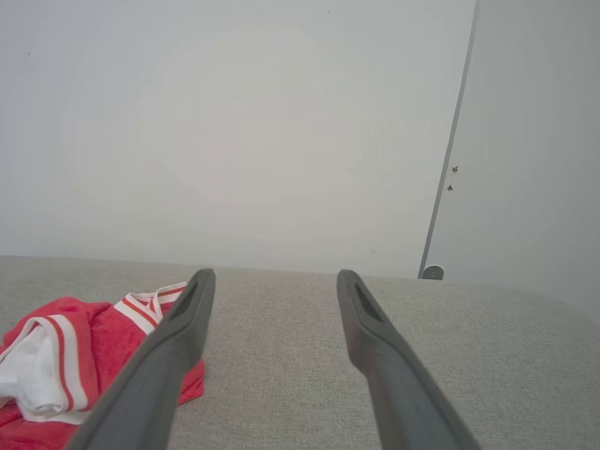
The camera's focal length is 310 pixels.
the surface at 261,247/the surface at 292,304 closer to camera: the surface at 292,304
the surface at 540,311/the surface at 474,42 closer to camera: the surface at 540,311
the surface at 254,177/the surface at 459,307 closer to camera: the surface at 459,307
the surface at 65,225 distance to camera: 649 mm
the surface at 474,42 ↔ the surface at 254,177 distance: 432 mm
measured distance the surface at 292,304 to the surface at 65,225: 601 mm
